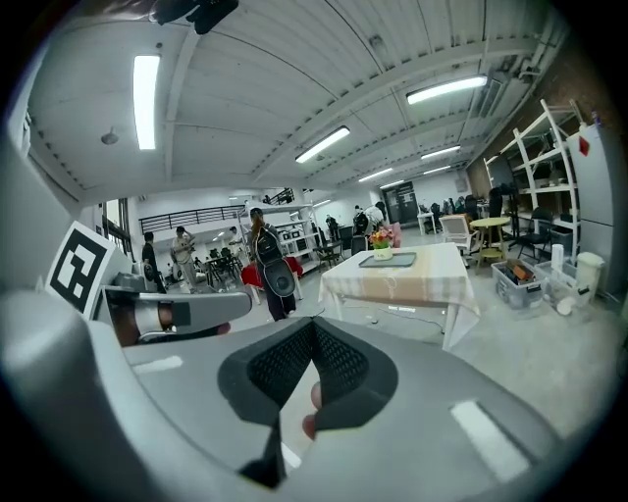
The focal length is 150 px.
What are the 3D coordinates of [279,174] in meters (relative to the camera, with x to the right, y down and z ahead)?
(-1.014, -1.964, 3.839)

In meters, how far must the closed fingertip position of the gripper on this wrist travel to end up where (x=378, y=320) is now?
1.613

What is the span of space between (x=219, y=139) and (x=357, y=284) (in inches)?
107.89

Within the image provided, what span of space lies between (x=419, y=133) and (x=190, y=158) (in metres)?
4.517

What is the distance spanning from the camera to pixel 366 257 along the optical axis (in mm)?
1139

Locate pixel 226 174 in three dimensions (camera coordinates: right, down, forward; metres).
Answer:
(-2.058, -1.625, 2.926)

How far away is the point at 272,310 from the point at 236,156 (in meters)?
2.796

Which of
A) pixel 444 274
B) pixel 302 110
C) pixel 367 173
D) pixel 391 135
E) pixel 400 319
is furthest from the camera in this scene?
pixel 367 173

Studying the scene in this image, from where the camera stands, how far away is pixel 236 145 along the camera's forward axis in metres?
2.111

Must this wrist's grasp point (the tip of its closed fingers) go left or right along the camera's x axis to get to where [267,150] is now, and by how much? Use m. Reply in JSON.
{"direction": "left", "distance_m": 0.945}

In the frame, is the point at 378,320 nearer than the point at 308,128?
Yes

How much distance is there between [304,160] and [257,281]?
7.859ft

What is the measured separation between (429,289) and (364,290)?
324mm

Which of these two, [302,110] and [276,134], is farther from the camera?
[276,134]

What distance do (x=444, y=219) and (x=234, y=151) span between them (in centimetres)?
373.7

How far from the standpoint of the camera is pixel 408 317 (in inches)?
50.51

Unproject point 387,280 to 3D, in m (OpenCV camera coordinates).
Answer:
(0.341, 0.174, 0.659)

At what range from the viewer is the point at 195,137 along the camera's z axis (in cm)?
152.0

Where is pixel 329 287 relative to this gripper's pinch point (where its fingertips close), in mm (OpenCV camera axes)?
(96, 231, 844)

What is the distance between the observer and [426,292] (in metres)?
0.539

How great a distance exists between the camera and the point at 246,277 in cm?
242.6

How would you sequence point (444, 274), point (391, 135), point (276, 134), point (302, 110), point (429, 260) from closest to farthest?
1. point (444, 274)
2. point (429, 260)
3. point (302, 110)
4. point (276, 134)
5. point (391, 135)

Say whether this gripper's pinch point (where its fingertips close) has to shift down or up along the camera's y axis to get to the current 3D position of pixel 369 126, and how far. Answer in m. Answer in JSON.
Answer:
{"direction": "up", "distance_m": 2.391}

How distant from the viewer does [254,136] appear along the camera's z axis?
204.4cm

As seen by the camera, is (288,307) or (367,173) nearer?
(288,307)

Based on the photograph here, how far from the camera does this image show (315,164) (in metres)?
3.779

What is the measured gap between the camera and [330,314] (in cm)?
173.3
